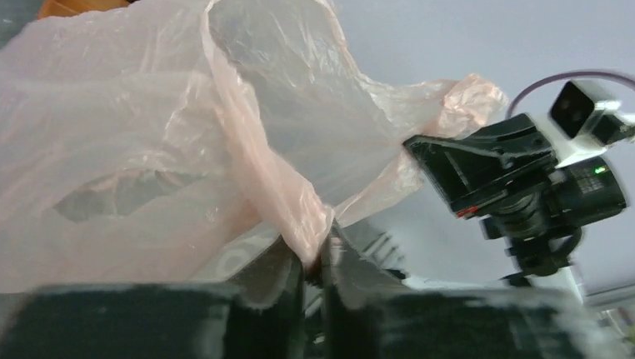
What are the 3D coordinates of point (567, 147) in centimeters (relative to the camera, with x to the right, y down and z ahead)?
(21.8, -2.8, 31.1)

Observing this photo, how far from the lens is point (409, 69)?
0.787 m

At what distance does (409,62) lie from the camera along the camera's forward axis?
0.783m

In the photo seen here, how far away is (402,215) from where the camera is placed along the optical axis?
88.5 centimetres

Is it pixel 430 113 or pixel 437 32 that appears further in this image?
pixel 437 32

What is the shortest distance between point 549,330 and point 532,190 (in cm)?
33.3

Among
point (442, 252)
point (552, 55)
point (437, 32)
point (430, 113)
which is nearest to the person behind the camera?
point (430, 113)

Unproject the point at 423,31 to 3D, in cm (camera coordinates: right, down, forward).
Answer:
(22.4, -31.3, 75.2)

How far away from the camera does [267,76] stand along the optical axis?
22.9cm

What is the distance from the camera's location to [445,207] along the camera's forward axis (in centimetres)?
82.3

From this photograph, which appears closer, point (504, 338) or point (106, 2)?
point (504, 338)

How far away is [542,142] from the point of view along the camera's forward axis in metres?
0.306

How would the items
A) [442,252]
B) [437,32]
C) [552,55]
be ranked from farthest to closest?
[442,252] > [437,32] > [552,55]

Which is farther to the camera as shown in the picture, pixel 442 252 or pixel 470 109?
pixel 442 252

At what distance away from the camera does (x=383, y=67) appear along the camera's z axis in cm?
81.4

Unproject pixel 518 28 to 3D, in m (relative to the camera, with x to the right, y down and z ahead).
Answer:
(0.378, -0.283, 0.666)

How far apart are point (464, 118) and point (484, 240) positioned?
1.945 ft

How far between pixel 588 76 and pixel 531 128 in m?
0.449

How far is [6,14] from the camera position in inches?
19.17

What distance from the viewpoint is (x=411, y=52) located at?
77.7cm

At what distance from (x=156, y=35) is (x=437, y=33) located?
2.219 ft

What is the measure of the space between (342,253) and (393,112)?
0.203 m

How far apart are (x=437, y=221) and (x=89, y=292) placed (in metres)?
0.867
